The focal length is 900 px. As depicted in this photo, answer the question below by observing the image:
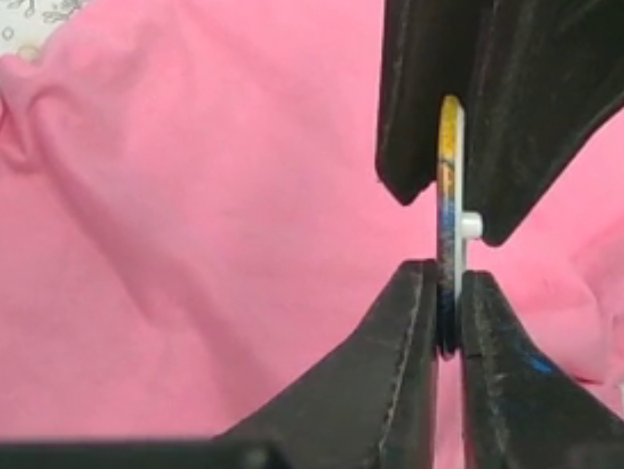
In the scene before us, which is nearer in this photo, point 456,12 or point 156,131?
point 456,12

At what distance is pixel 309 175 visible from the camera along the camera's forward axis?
439 millimetres

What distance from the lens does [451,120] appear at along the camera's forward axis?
0.148 metres

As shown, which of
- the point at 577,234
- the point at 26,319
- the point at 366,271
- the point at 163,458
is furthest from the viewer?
the point at 577,234

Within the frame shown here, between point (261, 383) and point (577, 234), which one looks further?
point (577, 234)

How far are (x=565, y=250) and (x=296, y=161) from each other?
0.147m

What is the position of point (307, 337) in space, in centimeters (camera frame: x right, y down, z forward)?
(-0.1, 4.5, 40.2)

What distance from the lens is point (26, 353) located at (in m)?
0.369

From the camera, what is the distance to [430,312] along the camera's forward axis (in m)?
0.128

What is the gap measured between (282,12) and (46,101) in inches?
5.43

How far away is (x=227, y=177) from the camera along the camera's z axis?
1.399 feet

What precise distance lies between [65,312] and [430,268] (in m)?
0.267

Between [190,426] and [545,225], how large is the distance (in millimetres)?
208

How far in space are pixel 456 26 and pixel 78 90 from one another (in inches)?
11.22

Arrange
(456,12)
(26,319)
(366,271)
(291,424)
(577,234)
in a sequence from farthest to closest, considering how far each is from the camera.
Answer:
1. (577,234)
2. (366,271)
3. (26,319)
4. (456,12)
5. (291,424)

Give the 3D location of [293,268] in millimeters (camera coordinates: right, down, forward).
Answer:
(-7, 15, 415)

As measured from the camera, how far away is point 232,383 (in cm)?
38.0

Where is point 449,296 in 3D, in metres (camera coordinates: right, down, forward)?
(0.020, 0.009, 0.131)

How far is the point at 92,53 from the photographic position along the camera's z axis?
41.8cm

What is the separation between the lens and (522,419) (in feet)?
0.273

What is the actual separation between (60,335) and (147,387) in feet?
0.130

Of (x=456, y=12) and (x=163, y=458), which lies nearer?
(x=163, y=458)

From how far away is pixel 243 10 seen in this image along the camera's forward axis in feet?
1.531
